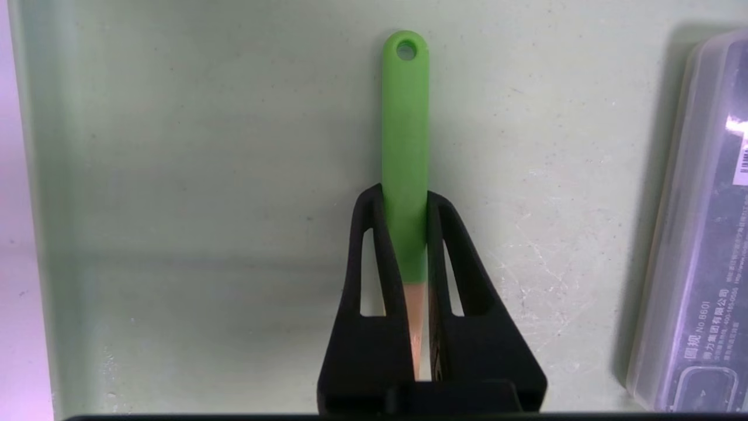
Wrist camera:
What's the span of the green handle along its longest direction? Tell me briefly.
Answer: 7.6 cm.
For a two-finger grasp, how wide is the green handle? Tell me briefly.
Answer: Around 1.4 cm, I'd say.
